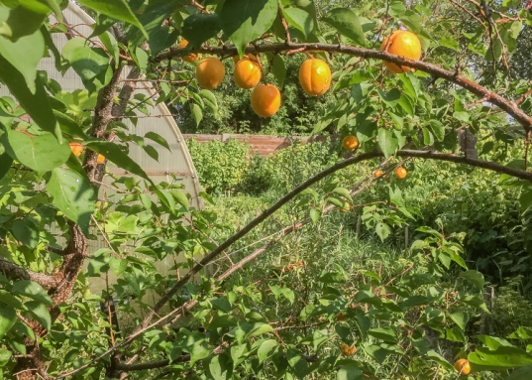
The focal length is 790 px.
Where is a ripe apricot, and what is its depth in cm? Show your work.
Location: (401, 49)
Edges: (391, 70), (409, 32)
Size in the image = √((409 − 391)² + (70 − 32)²) = 42 px
Actual size ≈ 5.1 cm
Distance = focal length × actual size / size in the image = 790 × 5.1 / 42 = 95.9 cm
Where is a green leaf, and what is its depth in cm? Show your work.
Location: (72, 195)
Edges: (55, 168), (87, 233)
Size in the image = √((87 − 55)² + (233 − 168)²) = 72 px
Actual size ≈ 6.8 cm
Distance = focal length × actual size / size in the image = 790 × 6.8 / 72 = 74.6 cm
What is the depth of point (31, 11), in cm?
54.5
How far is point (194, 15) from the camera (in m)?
0.821
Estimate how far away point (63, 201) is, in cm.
73.4
